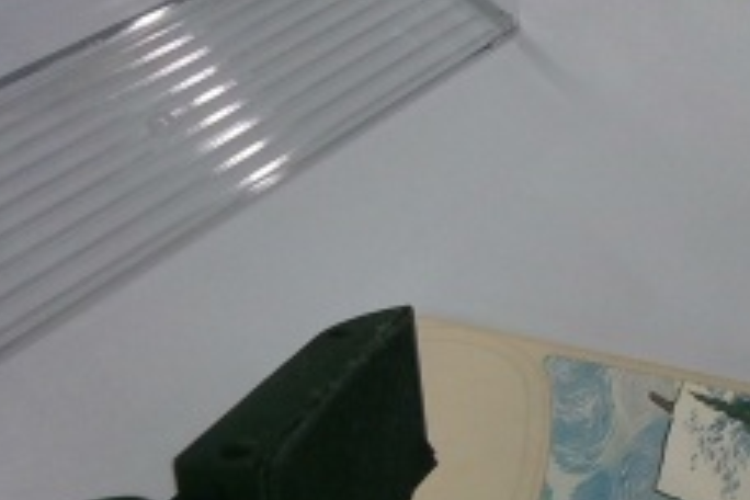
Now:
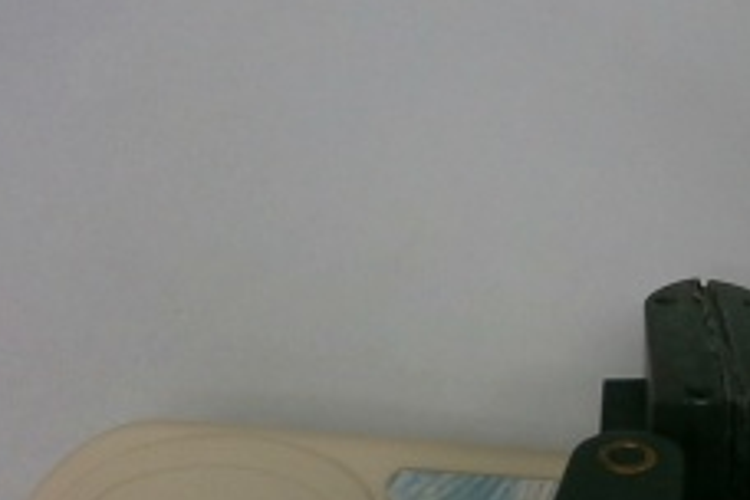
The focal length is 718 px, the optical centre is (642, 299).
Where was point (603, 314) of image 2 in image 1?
out of view
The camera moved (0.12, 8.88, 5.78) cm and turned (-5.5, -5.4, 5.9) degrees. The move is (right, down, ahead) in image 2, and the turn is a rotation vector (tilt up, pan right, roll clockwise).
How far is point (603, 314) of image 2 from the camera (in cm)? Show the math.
In image 1: out of view, so can't triangulate
Estimated depth: about 12.2 cm
